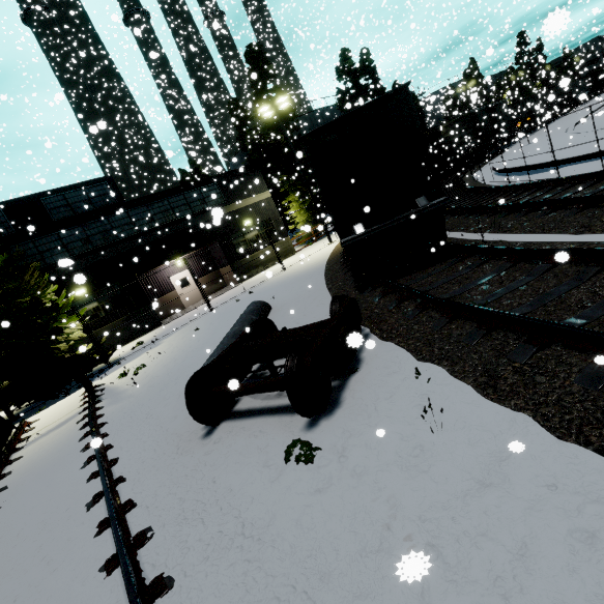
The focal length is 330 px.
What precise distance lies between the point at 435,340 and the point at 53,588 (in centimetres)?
561

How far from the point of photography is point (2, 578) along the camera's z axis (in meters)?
4.23

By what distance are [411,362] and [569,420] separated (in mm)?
2160

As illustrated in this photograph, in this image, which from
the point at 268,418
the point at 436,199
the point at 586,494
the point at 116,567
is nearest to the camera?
the point at 586,494

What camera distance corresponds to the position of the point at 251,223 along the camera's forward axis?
997 inches

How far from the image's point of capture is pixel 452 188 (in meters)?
22.4

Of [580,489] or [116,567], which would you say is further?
[116,567]

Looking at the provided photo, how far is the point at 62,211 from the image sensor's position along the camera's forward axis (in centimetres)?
2097

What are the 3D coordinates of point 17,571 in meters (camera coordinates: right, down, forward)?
(-3.58, 3.37, 4.25)

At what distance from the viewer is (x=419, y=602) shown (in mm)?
2288

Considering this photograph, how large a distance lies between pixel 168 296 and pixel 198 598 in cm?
2244

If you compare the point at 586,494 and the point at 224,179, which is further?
the point at 224,179

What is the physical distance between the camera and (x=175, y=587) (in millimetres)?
3049

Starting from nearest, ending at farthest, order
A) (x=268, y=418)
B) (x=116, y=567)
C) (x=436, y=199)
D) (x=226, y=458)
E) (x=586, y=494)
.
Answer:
(x=586, y=494), (x=116, y=567), (x=226, y=458), (x=268, y=418), (x=436, y=199)

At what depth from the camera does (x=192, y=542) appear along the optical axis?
3.49m

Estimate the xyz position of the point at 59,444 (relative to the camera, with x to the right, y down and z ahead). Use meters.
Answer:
(-5.80, 3.40, 8.01)

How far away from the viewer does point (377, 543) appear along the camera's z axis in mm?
2767

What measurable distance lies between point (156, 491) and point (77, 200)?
23073 mm

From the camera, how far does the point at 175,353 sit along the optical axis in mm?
12229

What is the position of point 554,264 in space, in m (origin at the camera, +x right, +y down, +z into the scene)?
(4.29, -0.64, 5.63)

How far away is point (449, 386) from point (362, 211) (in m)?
5.95

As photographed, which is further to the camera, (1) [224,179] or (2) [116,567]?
(1) [224,179]

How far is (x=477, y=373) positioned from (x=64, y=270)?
21061 mm
